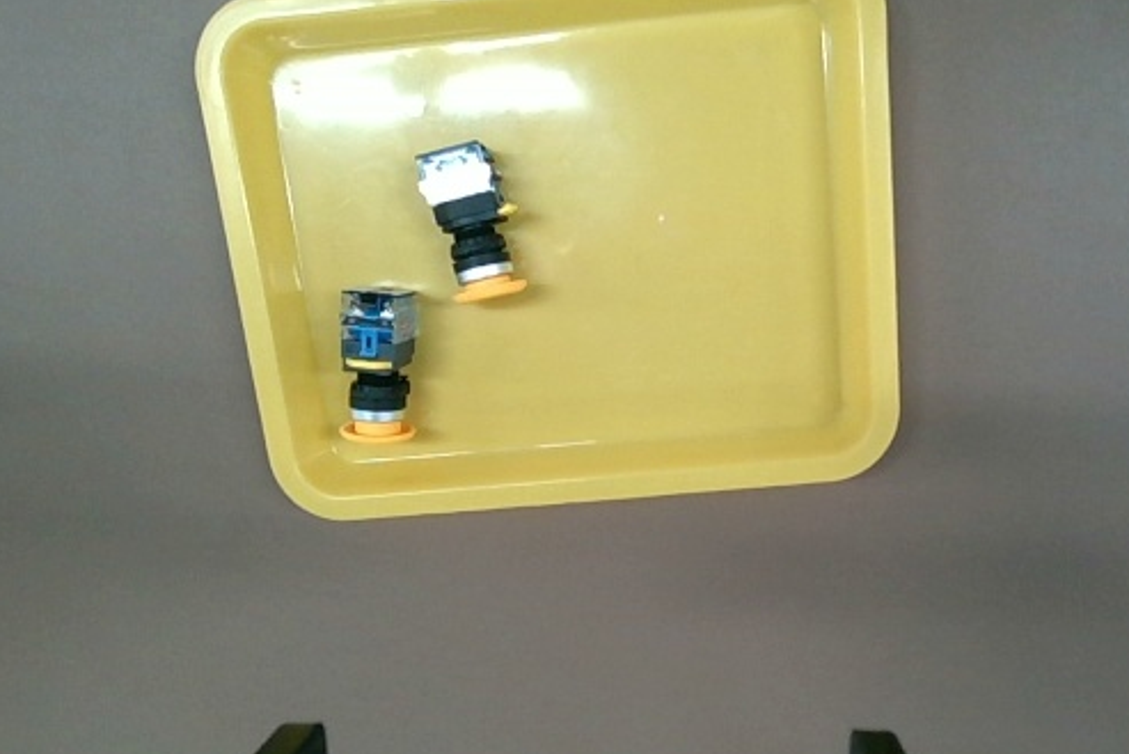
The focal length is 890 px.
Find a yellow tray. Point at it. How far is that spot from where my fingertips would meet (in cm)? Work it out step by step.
Where the fingertips would meet: pixel (597, 748), depth: about 16.4 cm
Yellow tray: pixel (679, 106), depth: about 45.3 cm
Forward = object depth - fingertip depth = 45.3 - 16.4 = 28.9 cm
Right of the fingertips: about 2.2 cm
Down from the fingertips: about -22.3 cm
Straight-line distance = sqrt(forward^2 + right^2 + down^2) = sqrt(28.9^2 + 2.2^2 + (-22.3)^2) = 36.6 cm
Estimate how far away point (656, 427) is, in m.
0.492
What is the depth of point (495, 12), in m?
0.434
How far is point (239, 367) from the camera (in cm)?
49.1
